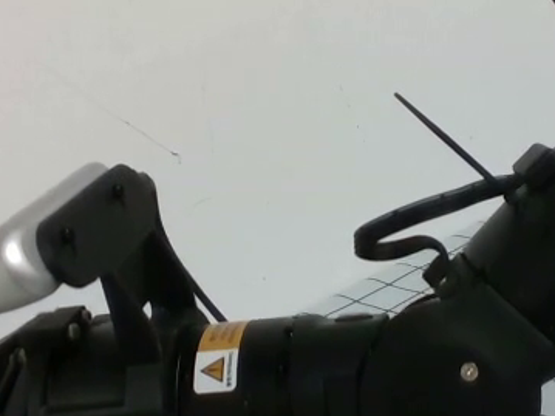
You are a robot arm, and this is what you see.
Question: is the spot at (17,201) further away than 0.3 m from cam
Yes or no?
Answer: yes

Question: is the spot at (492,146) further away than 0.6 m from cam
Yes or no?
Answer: yes

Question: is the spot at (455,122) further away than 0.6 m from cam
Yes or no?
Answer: yes

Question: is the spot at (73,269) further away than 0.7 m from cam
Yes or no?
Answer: no

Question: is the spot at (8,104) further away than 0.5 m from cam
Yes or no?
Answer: yes

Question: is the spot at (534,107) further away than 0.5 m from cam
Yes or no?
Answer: yes

